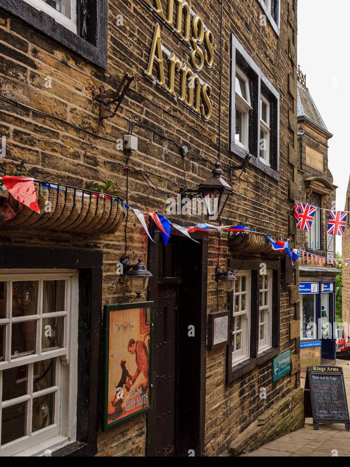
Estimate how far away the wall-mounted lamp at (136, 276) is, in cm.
435.2
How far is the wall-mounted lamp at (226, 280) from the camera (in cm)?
672.3
